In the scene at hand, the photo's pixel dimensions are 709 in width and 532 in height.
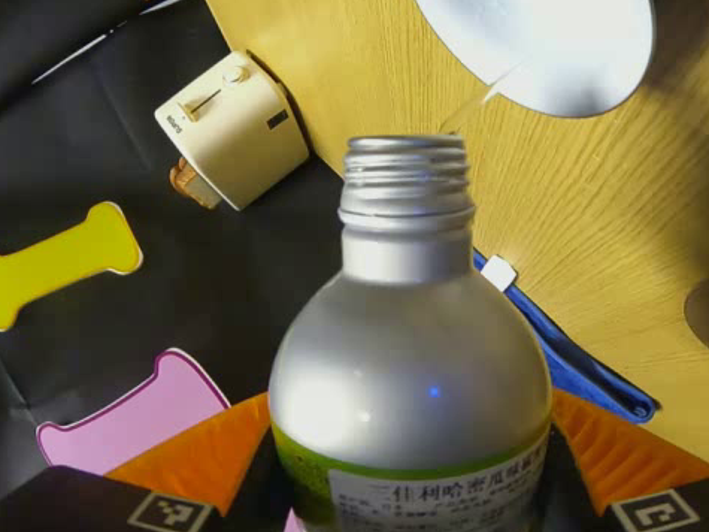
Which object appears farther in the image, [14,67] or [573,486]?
[14,67]

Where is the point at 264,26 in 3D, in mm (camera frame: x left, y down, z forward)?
(106, -289, 453)

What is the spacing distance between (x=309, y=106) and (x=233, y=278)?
0.931ft

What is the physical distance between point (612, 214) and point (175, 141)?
52.6cm

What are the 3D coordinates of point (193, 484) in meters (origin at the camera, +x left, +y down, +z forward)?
(0.037, 0.057, 0.093)

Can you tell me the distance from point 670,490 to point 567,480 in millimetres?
25

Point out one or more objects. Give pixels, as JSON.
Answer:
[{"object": "water bottle", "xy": [408, 410]}]

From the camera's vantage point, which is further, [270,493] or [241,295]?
[241,295]

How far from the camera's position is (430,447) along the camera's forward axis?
81mm

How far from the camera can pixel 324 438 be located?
8.7 cm

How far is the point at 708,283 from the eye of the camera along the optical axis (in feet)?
0.648

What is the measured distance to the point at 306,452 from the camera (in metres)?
0.091

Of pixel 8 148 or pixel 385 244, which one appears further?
pixel 8 148

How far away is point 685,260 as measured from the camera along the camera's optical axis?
7.93 inches

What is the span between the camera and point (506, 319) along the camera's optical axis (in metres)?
0.094

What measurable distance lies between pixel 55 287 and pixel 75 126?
25.8cm

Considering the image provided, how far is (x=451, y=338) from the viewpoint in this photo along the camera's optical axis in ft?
0.283

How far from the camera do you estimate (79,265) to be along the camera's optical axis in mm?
587
